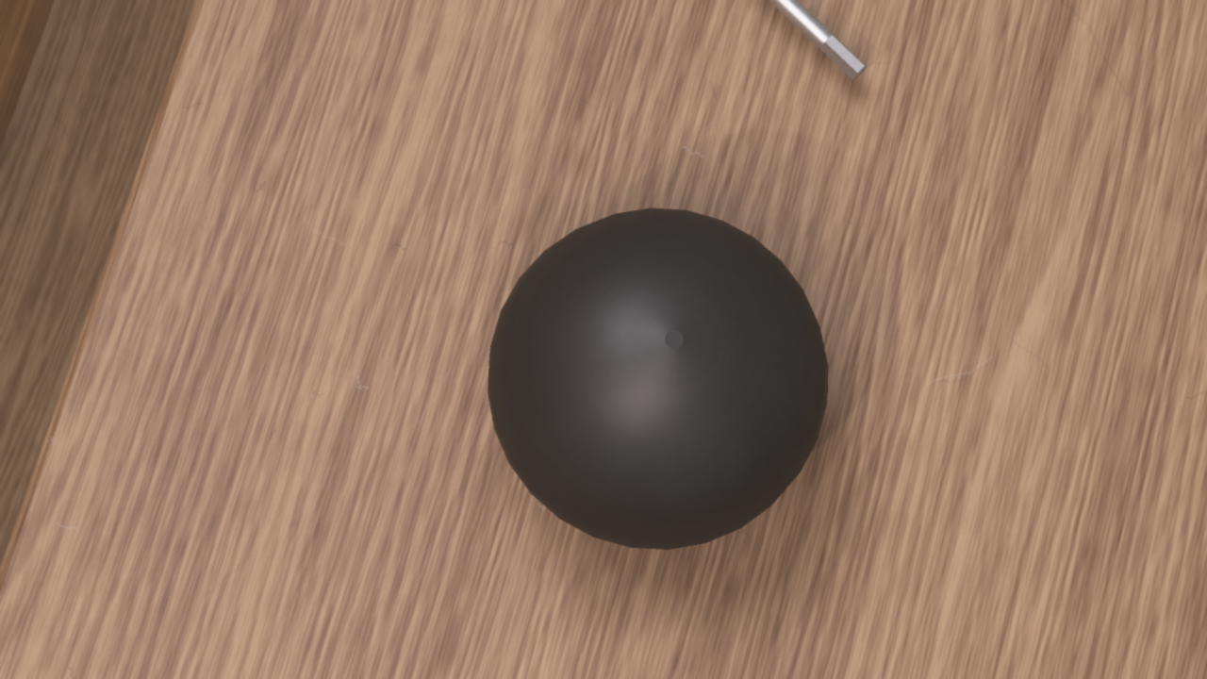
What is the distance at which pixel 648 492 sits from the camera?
443 mm

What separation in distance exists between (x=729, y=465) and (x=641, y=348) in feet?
0.091

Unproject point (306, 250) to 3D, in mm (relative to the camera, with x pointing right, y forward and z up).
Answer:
(-63, 505, 19)

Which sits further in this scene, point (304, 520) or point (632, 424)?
point (304, 520)

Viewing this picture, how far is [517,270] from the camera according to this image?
0.507 metres

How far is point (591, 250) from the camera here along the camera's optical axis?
45.1 cm

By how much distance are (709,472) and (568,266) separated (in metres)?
0.047

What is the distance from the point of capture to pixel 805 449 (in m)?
0.458

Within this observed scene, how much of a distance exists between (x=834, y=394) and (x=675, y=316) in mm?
78

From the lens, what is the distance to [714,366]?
0.437 meters

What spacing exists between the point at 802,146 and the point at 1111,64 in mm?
72

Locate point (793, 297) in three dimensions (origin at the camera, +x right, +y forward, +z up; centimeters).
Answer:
(3.6, 45.5, 0.8)

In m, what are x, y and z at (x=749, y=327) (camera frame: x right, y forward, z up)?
(0.027, 0.442, 0.002)

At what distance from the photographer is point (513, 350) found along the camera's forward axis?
0.452m

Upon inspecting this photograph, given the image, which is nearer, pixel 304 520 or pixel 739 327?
pixel 739 327

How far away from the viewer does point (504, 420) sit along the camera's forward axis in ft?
1.496

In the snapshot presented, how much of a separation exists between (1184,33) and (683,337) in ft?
0.531

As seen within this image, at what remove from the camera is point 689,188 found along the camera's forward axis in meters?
0.514

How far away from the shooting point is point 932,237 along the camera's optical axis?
0.515m

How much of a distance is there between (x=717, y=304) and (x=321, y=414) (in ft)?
0.327
